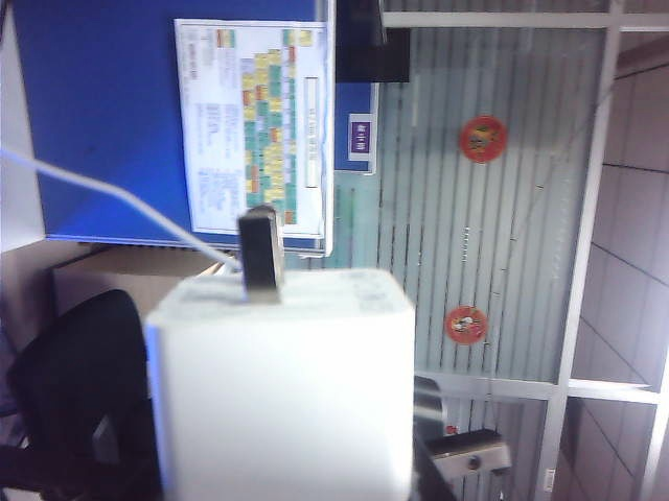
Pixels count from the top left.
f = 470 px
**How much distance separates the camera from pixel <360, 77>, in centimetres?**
142.9 centimetres

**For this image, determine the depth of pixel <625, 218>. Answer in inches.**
95.6 inches

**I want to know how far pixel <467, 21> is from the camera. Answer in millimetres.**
1547 millimetres

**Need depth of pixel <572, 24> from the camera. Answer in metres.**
1.532 metres

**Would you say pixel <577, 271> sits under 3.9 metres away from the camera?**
Yes

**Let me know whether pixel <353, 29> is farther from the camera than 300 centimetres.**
No

